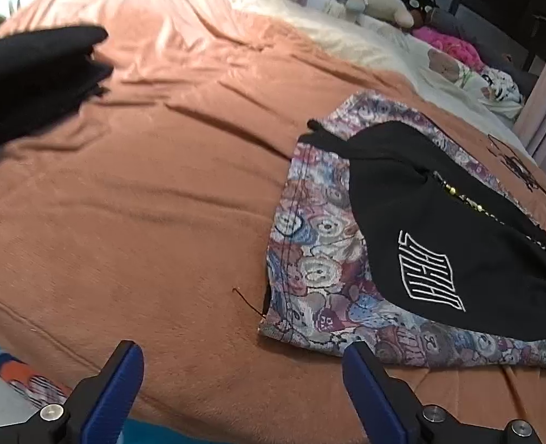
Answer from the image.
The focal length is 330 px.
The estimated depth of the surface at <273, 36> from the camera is 86.3 cm.
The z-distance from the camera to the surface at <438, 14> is 148.0 cm.
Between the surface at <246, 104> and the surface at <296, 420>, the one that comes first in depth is the surface at <296, 420>.
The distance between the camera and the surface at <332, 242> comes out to 25.1 cm.
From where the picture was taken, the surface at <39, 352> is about 14.3 cm away.
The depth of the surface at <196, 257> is 22.0 cm.
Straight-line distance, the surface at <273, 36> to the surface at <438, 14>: 132.4 cm.
